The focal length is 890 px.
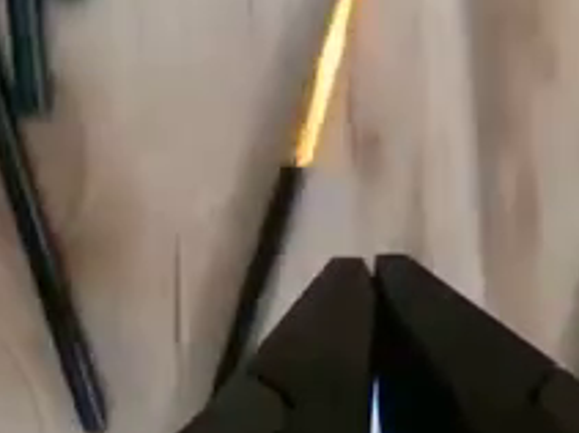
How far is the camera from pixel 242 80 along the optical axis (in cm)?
13.0

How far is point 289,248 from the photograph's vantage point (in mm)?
133

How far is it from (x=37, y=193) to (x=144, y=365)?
0.03m

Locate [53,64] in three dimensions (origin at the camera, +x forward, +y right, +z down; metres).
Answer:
(0.129, -0.035, -0.022)

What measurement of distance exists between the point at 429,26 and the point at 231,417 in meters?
0.08

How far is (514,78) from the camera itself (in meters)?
0.13

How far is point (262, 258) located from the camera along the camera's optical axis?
0.13m

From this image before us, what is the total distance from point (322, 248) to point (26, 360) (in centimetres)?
4.7

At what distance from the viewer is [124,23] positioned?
12.8cm

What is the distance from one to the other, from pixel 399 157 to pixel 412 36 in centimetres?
1.8

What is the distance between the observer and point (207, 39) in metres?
0.13

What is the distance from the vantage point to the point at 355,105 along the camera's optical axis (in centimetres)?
13.0

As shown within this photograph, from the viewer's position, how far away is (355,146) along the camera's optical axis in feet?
0.43

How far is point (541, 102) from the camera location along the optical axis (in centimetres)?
13.0

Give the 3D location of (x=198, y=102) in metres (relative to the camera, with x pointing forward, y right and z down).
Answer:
(0.130, -0.013, -0.017)

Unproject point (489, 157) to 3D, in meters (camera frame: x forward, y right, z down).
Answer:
(0.132, 0.030, -0.009)
